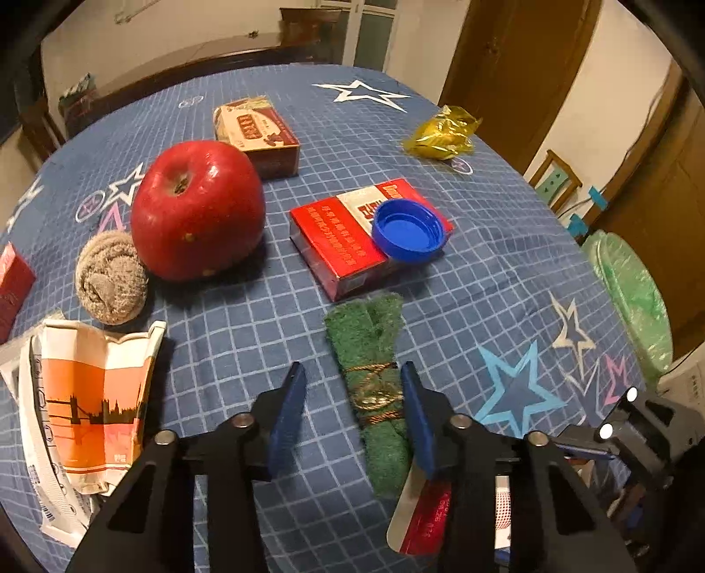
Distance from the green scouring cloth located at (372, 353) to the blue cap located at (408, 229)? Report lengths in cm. 7.5 cm
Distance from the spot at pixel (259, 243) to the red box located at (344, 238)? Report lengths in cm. 5.6 cm
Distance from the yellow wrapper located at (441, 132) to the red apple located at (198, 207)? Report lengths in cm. 23.2 cm
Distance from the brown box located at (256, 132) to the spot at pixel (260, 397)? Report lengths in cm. 20.4 cm
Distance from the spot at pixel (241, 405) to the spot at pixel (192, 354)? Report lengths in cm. 3.8 cm
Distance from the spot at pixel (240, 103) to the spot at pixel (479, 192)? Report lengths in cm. 27.0 cm
